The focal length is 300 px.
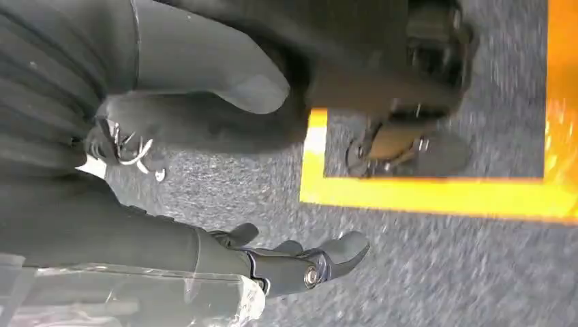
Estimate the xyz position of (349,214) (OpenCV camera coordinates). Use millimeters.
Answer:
(130, 105, 640)

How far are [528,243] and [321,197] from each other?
15.00 inches

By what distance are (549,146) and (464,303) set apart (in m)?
0.30

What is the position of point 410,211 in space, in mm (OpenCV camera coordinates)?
(236, 89, 572)

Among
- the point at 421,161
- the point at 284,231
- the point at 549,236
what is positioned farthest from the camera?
the point at 284,231

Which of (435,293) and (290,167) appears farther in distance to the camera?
(290,167)

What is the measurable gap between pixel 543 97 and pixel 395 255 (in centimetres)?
37.1

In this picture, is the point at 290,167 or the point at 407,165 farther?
the point at 290,167

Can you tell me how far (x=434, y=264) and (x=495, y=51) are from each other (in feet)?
1.33

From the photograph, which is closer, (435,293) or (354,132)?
(435,293)

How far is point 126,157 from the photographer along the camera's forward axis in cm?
115.9

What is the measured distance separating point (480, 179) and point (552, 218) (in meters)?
0.11

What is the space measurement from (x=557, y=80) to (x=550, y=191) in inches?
7.24

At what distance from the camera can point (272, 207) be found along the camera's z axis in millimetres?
754

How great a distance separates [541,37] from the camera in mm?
500

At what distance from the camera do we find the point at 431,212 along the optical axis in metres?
0.55

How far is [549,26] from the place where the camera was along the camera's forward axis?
49.7 centimetres

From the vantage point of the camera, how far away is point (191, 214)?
91.5 cm

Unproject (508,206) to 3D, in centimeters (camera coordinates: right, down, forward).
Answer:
(36.6, 6.9, 49.0)

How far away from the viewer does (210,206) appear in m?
0.88

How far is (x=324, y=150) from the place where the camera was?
2.298 ft

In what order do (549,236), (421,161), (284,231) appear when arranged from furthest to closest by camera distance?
1. (284,231)
2. (421,161)
3. (549,236)

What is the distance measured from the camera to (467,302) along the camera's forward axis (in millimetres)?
499
